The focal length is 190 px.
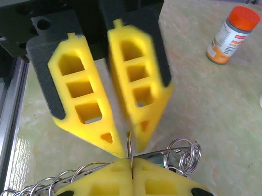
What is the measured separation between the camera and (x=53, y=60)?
0.084 m

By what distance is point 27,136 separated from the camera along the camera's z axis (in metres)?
0.257

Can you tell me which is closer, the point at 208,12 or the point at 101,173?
the point at 101,173

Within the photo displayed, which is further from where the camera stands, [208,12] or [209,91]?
[208,12]

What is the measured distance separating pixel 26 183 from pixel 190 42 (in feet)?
1.367

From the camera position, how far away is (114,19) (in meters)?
0.089

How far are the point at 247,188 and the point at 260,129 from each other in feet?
0.381

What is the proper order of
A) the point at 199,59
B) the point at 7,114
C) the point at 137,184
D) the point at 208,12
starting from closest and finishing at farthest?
the point at 137,184, the point at 7,114, the point at 199,59, the point at 208,12

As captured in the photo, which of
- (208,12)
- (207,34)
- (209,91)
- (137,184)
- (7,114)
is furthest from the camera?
(208,12)

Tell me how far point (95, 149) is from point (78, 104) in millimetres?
193

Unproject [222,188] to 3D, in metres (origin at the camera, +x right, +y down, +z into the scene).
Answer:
(0.127, 0.126, 0.267)

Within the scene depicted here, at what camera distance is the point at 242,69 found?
429 mm

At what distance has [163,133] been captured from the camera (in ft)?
0.982

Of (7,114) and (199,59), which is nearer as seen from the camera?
(7,114)

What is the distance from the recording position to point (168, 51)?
0.417 metres

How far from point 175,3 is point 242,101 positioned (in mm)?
347

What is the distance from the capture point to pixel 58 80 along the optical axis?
0.278 feet

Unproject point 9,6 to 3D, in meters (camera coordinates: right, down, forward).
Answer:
(-0.053, -0.040, 0.081)

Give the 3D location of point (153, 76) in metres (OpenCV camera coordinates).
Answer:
(0.011, -0.010, 0.093)

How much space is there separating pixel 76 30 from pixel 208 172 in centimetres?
27.1

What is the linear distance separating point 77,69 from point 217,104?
0.319 meters

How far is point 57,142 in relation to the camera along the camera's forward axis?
0.857ft

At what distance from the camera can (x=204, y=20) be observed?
52.3 centimetres
